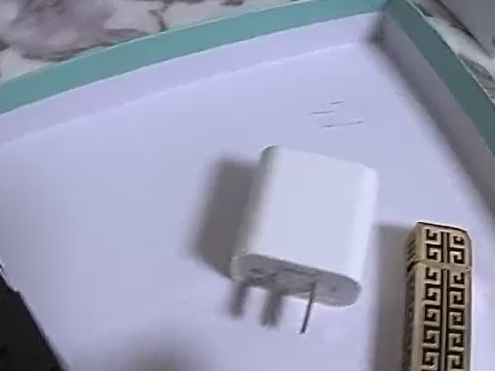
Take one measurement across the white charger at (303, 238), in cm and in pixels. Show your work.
Physical size ≈ 4.7 cm
Edge pixels: (291, 294), (323, 156)
Apparent size = √((323 - 291)² + (294 - 156)²) = 142 px
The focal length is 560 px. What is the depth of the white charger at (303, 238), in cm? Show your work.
Distance from the camera = focal length × physical size / apparent size = 560 × 4.7 / 142 = 18.5 cm
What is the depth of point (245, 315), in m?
0.187
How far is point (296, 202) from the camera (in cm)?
17.4
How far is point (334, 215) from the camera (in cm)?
17.2
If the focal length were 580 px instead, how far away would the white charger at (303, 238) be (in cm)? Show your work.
Distance from the camera = focal length × physical size / apparent size = 580 × 4.7 / 142 = 19.2 cm
